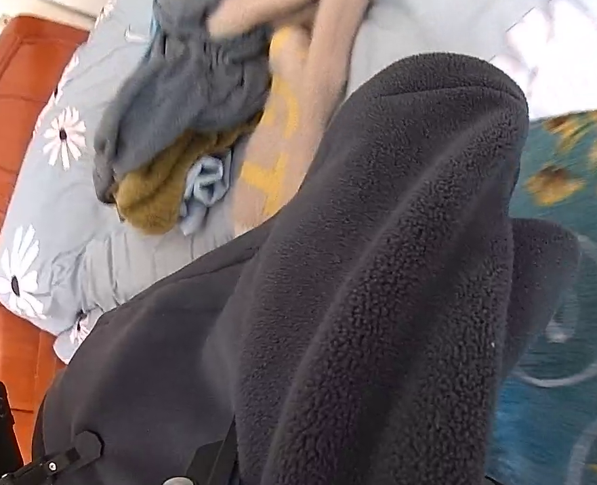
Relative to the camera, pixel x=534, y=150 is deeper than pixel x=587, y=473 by 8 cm.
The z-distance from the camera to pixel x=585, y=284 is 17 cm.
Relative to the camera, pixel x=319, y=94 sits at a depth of 29 cm.
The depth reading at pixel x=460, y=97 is 10 cm.
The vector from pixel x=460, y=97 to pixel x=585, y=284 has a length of 14 cm.
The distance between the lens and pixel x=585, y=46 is 17 cm.
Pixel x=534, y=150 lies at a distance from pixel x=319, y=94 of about 15 cm.
